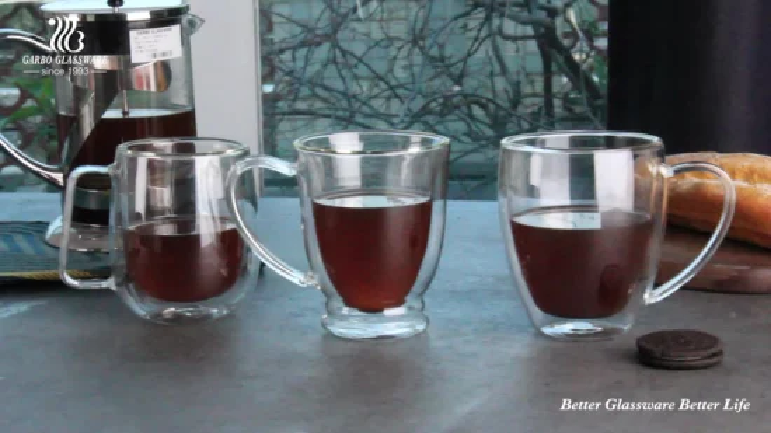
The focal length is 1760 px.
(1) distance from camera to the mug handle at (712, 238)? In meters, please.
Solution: 0.983 meters
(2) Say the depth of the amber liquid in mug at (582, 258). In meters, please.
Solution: 0.956 meters
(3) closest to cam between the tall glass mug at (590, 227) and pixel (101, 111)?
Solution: the tall glass mug at (590, 227)
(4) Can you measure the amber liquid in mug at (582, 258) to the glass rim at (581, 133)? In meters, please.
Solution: 0.092 meters
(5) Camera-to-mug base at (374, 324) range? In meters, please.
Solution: 0.990 meters
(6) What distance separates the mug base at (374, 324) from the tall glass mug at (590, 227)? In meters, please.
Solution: 0.134 meters
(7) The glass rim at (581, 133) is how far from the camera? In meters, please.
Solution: 1.015 meters
